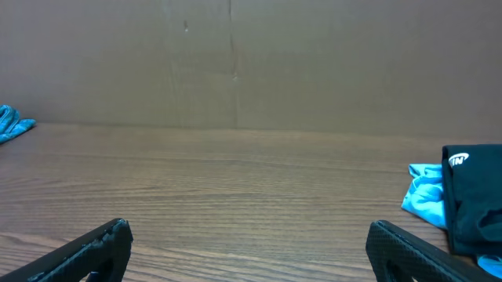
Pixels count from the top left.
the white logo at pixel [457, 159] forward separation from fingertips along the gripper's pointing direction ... 239 millimeters
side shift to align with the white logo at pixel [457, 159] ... 290 millimeters right
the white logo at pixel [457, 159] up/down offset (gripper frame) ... 99 millimeters down
